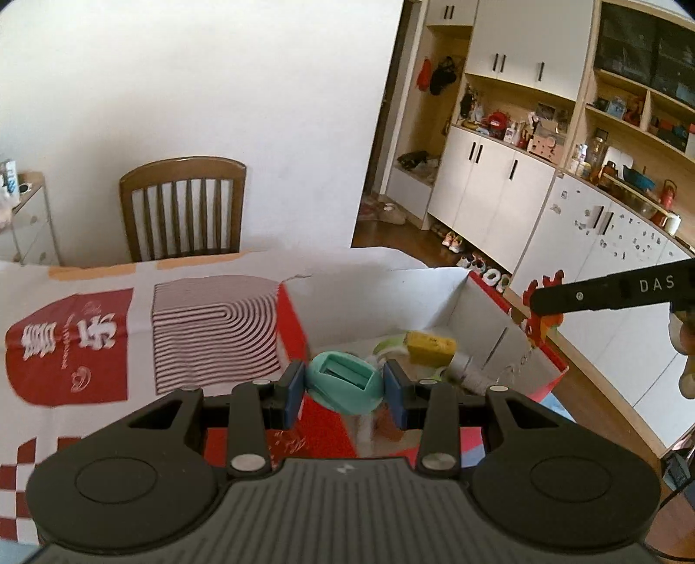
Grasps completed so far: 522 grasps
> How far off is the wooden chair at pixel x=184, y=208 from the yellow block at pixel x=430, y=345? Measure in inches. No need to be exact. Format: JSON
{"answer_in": 40}
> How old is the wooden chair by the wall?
The photo can't show how old the chair is, so I can't tell.
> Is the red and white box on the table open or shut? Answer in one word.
Open
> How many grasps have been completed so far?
522 grasps
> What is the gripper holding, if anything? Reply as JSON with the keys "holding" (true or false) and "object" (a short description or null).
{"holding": true, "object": "round mint-green object"}
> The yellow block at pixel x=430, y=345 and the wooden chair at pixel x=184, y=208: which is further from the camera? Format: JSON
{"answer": "wooden chair"}
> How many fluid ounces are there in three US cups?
Three US cups hold 24 US fluid ounces.
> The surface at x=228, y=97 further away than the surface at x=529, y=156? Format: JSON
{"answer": false}
